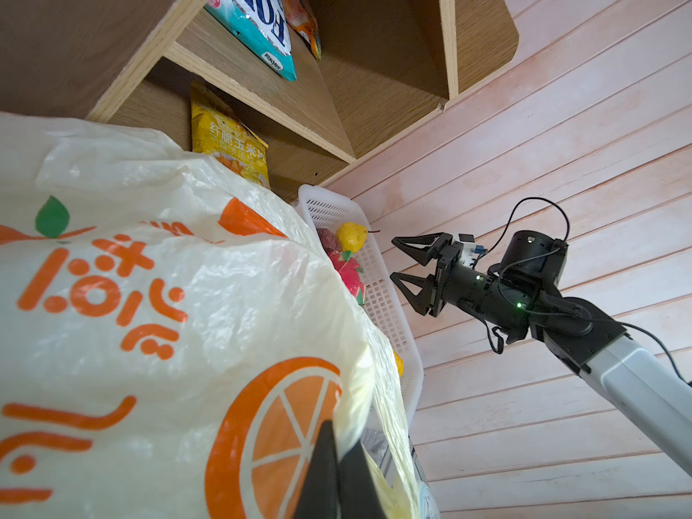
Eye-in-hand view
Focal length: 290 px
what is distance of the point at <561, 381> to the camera 0.550m
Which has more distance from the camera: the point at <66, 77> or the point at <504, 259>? The point at <504, 259>
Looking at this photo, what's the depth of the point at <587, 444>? 0.538m
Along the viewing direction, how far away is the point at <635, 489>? 0.515m
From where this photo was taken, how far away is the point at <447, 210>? 0.606m
